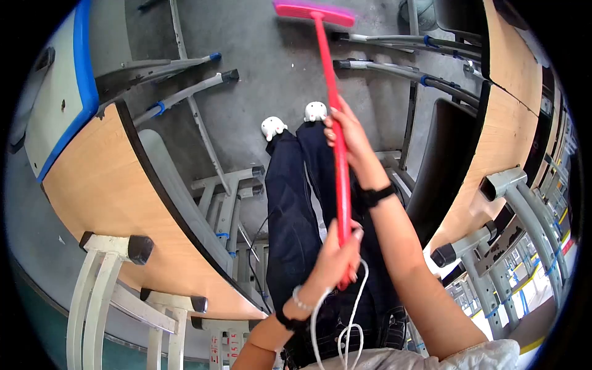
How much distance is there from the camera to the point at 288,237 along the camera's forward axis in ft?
1.71

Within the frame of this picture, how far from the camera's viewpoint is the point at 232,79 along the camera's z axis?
0.68 m

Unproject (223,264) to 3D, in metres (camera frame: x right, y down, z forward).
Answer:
(-0.193, 0.190, 0.488)

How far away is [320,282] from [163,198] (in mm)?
250

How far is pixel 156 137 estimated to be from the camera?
282mm

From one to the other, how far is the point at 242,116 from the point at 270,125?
0.15 metres

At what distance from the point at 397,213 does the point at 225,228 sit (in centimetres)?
63.7

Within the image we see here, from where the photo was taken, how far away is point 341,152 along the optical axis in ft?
1.04

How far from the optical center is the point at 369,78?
0.73m

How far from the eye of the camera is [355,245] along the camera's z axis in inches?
10.85

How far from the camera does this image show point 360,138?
11.73 inches

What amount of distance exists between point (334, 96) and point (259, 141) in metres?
0.63

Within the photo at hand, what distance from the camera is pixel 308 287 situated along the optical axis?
0.874 ft

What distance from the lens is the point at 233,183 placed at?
0.92 metres

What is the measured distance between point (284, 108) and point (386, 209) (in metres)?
0.72

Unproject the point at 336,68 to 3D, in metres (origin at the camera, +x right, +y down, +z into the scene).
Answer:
(0.197, -0.571, 0.685)

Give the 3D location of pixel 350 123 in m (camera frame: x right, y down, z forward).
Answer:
(0.101, -0.127, 0.304)
